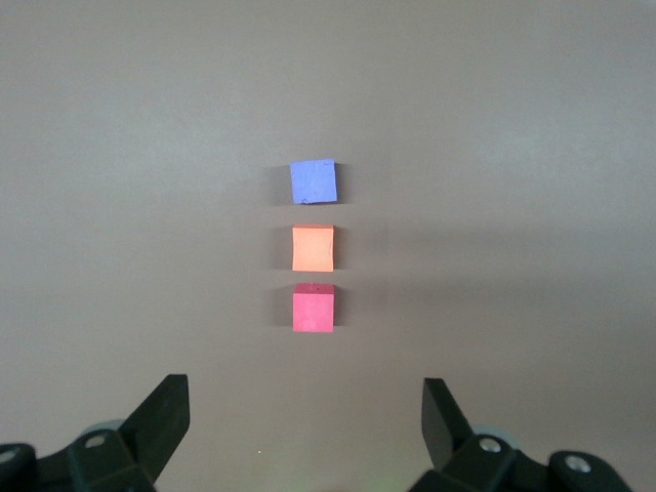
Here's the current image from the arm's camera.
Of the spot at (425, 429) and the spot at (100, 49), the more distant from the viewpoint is the spot at (100, 49).
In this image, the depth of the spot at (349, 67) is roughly 0.591 m.
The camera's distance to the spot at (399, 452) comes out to 0.693 m.
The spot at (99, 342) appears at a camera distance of 0.658 m.
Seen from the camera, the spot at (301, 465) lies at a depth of 0.696 m.
